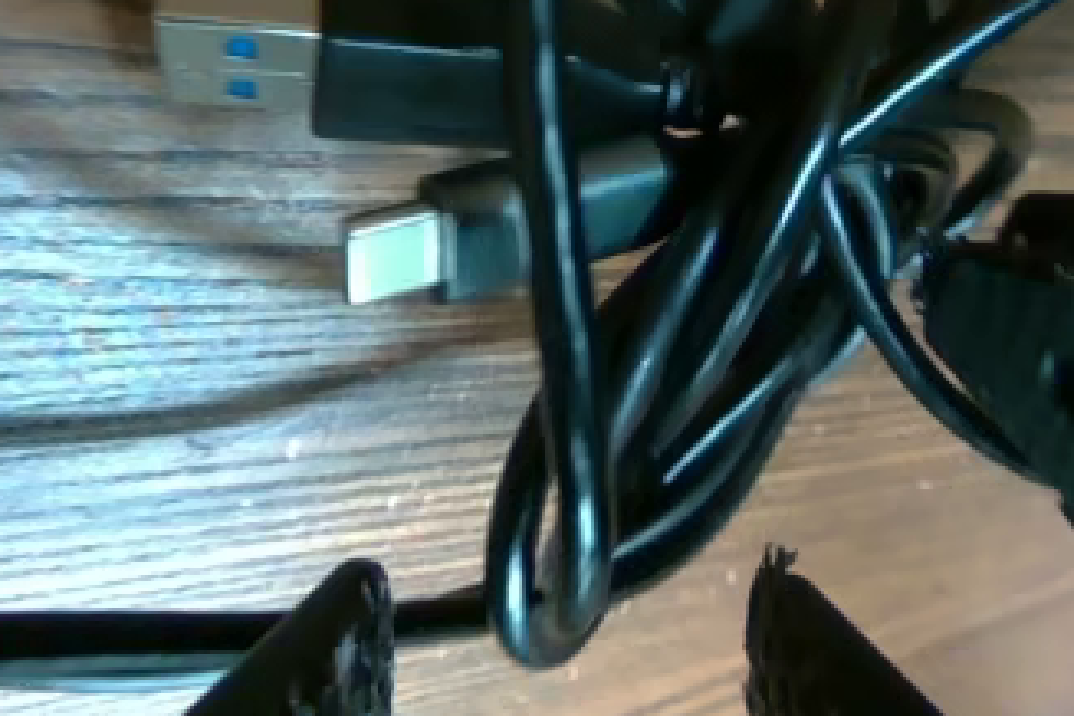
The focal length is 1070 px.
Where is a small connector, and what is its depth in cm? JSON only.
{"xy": [234, 21], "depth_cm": 8.9}
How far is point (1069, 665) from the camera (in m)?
0.313
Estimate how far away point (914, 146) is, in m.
0.124
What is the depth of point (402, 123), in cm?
9.9
